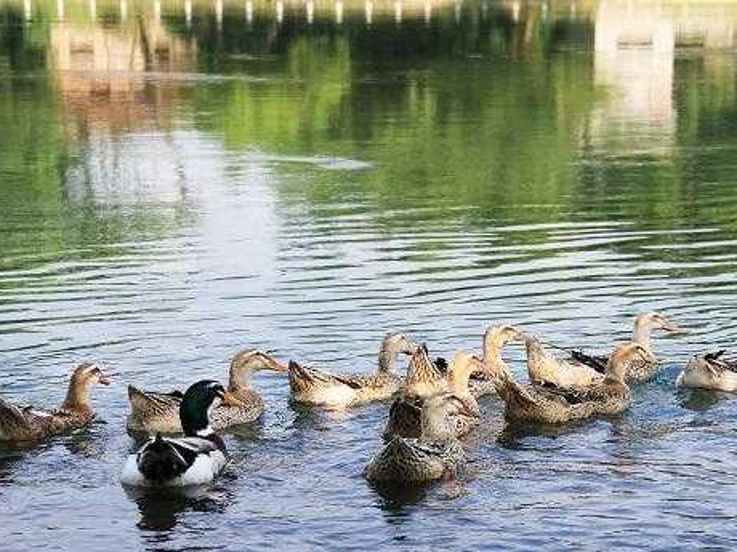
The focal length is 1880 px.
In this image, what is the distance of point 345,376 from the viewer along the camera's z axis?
797 inches

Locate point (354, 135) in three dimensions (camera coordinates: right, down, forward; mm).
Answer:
(-360, -3738, 50003)

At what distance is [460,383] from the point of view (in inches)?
782

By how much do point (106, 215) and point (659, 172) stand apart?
1264 centimetres

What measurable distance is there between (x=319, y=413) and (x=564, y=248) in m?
11.4

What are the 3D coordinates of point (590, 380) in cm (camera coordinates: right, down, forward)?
(248, 116, 2101)

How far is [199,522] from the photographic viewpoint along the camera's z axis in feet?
53.4

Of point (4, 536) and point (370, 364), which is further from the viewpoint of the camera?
point (370, 364)

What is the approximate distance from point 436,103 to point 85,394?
3888 cm

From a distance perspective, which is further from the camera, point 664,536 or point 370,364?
point 370,364

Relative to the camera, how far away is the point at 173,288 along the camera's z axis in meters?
27.2

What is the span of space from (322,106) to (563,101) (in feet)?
24.4

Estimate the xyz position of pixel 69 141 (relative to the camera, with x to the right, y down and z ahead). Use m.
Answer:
(-7.58, -3.41, 48.07)

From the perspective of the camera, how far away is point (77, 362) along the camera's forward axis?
2268 cm

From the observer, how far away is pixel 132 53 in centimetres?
7626

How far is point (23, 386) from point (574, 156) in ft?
82.5

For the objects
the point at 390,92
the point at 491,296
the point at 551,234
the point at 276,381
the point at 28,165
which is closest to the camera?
the point at 276,381

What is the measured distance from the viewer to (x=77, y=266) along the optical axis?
96.7 ft

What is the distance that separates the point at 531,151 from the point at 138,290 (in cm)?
2049

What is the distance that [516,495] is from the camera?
16811mm

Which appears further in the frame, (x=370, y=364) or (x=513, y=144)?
(x=513, y=144)

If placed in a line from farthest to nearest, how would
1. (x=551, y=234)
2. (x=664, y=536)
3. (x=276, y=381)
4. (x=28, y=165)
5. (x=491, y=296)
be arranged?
(x=28, y=165) > (x=551, y=234) > (x=491, y=296) > (x=276, y=381) > (x=664, y=536)

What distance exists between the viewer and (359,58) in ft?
249
